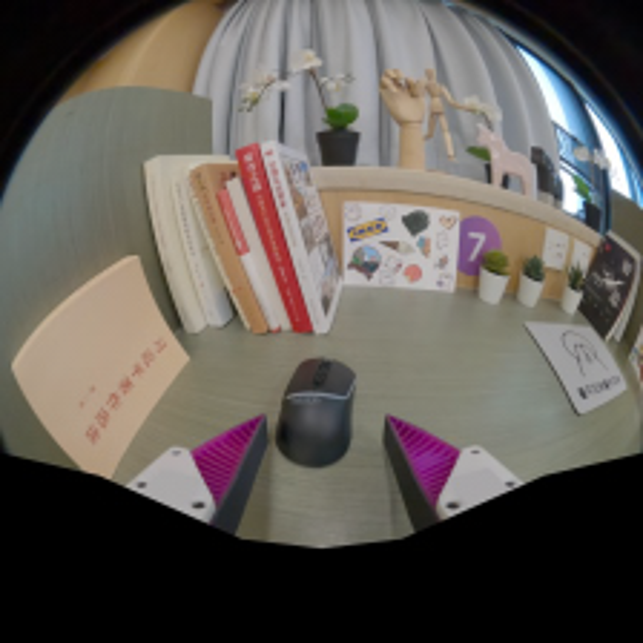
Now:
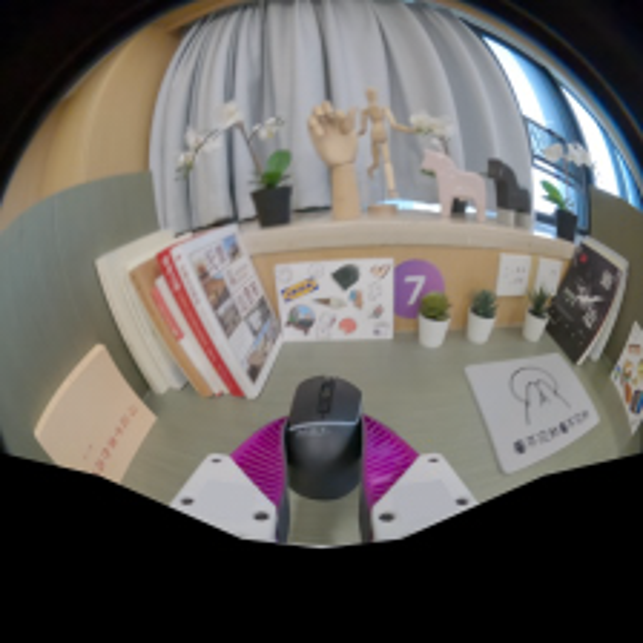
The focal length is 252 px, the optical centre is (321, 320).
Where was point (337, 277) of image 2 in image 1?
[407, 221]
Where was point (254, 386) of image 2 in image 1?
[325, 318]
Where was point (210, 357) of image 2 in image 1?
[280, 277]
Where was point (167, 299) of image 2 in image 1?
[238, 204]
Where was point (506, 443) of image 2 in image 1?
[573, 388]
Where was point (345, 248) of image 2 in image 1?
[417, 194]
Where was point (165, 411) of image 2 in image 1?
[200, 351]
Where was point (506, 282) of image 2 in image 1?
[550, 255]
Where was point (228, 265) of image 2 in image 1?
[304, 186]
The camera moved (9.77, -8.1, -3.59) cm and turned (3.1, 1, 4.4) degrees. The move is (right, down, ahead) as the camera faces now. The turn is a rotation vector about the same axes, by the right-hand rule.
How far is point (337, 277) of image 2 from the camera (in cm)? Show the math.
Match in image 1: (407, 221)
Lens distortion: too large to triangulate
Depth by eye ≈ 42.8 cm
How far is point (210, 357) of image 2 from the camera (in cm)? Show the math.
Match in image 1: (280, 277)
Lens distortion: too large to triangulate
Depth by eye ≈ 32.2 cm
